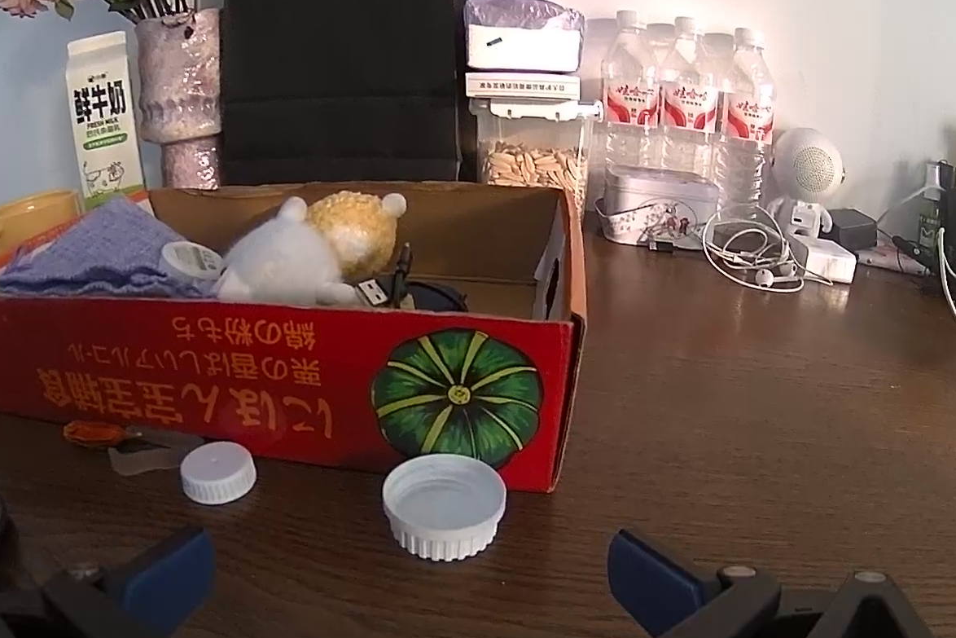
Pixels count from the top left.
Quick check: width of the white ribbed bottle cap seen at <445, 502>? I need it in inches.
It measures about 1.6 inches.

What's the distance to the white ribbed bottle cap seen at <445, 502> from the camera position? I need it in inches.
Depth: 7.9 inches.

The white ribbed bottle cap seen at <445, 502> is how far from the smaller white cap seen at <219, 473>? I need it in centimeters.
Estimated: 8.7 centimeters.

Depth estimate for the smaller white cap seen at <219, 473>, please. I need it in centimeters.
It's roughly 22.1 centimeters from the lens.

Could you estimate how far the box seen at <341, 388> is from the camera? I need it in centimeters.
Roughly 21.6 centimeters from the viewpoint.

